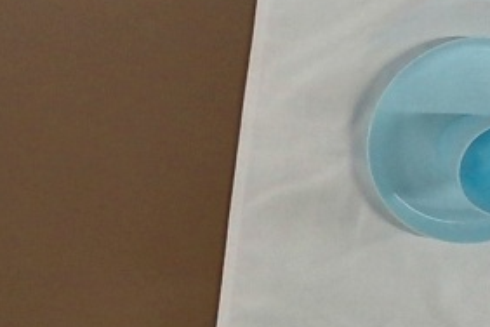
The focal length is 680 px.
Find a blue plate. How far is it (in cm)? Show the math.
Position in the image: (463, 75)
Endpoints: (474, 39), (474, 240)
Apparent size = 240 − 39 = 201 px
Physical size ≈ 18.2 cm
Distance from the camera = focal length × physical size / apparent size = 680 × 18.2 / 201 = 61.6 cm
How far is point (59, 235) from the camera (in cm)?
64.9
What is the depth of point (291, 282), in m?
0.643
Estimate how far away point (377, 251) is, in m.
0.630
